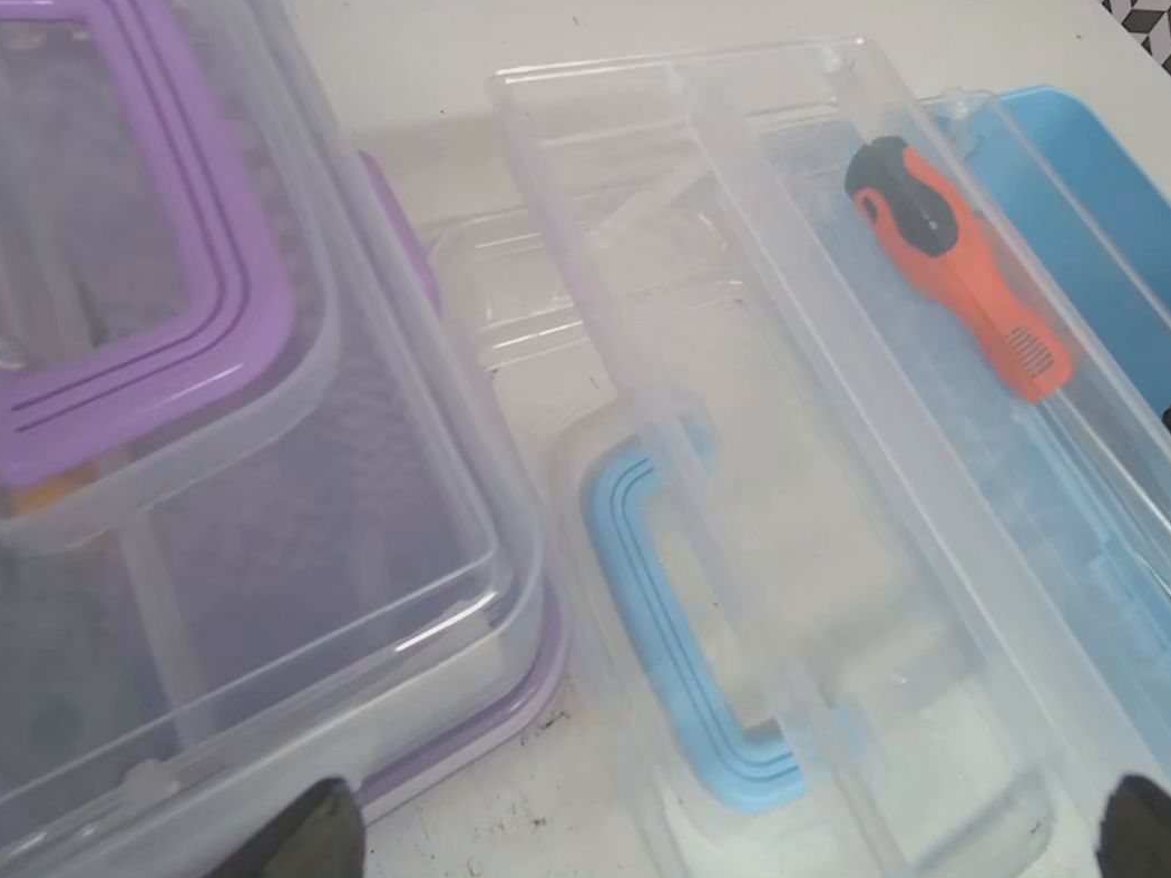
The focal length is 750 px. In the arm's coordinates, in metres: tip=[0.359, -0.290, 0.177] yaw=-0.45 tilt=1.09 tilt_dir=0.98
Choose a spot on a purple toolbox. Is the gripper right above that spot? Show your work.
Purple toolbox: pixel (30, 354)
Going straight down, the gripper lands at: (532, 848)
Offset right in the picture: about -0.108 m
Offset up in the picture: about 0.061 m
Picture right, in the arm's axes = (cos(yaw), sin(yaw)) = (cos(-0.45), sin(-0.45)) = (0.900, -0.435)
Picture up, in the arm's axes = (-sin(yaw), cos(yaw)) = (0.435, 0.900)
Move = offset right * picture right + offset up * picture up = -0.108 * (0.900, -0.435) + 0.061 * (0.435, 0.900) = (-0.071, 0.102) m
Target = tip + move = (0.359, -0.290) + (-0.071, 0.102) = (0.288, -0.188) m
Distance to move = sqrt((-0.071)^2 + 0.102^2) = 0.124 m
Lined up (within 0.02 m)? 0.124 >= 0.02, so no
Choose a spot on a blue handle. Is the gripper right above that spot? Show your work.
Blue handle: pixel (667, 621)
Going straight down, the gripper lands at: (532, 848)
Offset right in the picture: about 0.037 m
Offset up in the picture: about 0.060 m
Picture right, in the arm's axes = (cos(yaw), sin(yaw)) = (cos(-0.45), sin(-0.45)) = (0.900, -0.435)
Picture up, in the arm's axes = (-sin(yaw), cos(yaw)) = (0.435, 0.900)
Move = offset right * picture right + offset up * picture up = 0.037 * (0.900, -0.435) + 0.060 * (0.435, 0.900) = (0.059, 0.038) m
Target = tip + move = (0.359, -0.290) + (0.059, 0.038) = (0.418, -0.252) m
Distance to move = sqrt(0.059^2 + 0.038^2) = 0.070 m
Lined up (within 0.02 m)? 0.070 >= 0.02, so no
